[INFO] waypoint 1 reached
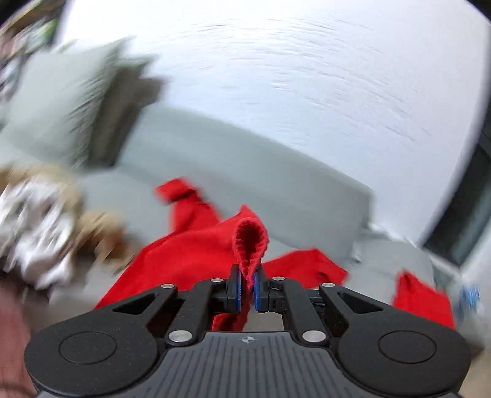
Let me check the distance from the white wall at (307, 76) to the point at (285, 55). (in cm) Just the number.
10.8
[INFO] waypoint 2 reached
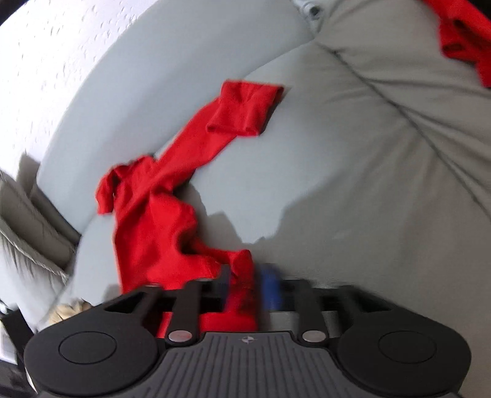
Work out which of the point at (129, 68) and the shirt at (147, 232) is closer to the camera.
shirt at (147, 232)
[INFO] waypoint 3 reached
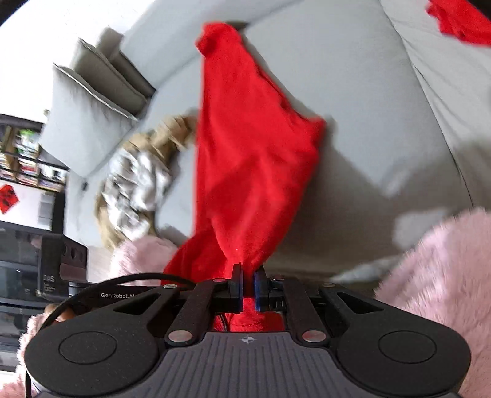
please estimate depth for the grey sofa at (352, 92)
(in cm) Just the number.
26.8
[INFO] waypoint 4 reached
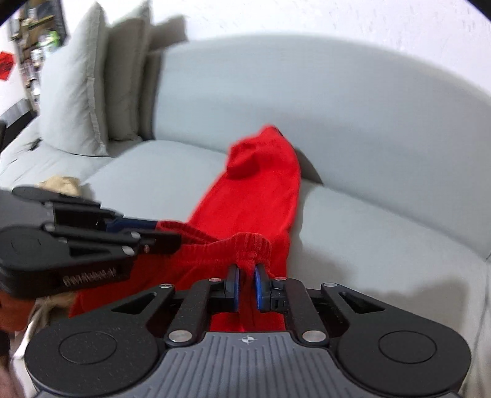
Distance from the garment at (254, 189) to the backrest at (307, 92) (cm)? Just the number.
19.2
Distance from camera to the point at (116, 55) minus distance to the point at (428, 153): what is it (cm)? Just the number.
20.5
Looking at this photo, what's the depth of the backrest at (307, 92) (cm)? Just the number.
35.3
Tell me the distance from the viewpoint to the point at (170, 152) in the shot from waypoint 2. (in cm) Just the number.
32.1
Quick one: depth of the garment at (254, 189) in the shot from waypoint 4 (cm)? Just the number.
35.0
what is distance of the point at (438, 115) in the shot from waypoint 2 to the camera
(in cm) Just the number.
13.2
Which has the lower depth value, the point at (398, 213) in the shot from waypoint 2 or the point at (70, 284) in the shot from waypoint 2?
point at (398, 213) in the shot from waypoint 2
